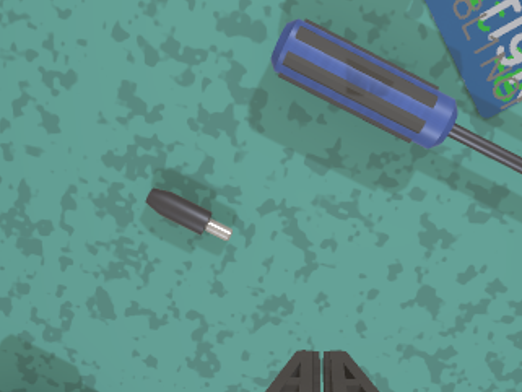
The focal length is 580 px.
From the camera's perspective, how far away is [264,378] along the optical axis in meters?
0.259

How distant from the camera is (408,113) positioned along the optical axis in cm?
20.3

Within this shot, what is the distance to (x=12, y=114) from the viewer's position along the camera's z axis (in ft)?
0.800

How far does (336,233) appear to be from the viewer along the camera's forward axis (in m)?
0.239

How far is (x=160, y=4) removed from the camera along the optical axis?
0.742 ft

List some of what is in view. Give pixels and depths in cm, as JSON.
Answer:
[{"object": "screwdriver", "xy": [400, 102], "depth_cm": 20.3}, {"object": "card", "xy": [508, 5], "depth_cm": 21.0}, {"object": "plug", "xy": [185, 213], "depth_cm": 23.4}]

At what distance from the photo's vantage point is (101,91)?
237 mm

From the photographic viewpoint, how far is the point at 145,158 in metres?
0.241
